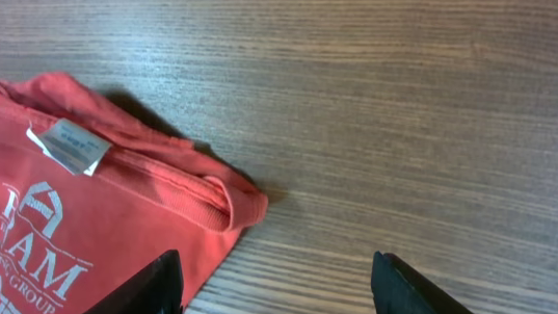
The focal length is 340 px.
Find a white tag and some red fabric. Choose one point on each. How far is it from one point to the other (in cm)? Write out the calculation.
White tag: at (72, 146), depth ≈ 19.5 cm
Red fabric: at (164, 200), depth ≈ 21.4 cm
Offset in the image plane ≈ 5.8 cm
Depth offset = 21.4 - 19.5 = 1.9 cm
Distance = sqrt(offset in the image plane^2 + depth offset^2) = sqrt(5.8^2 + 1.9^2) = 6.1 cm
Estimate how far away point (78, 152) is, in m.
0.20
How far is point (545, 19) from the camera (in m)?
0.18
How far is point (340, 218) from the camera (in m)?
0.21
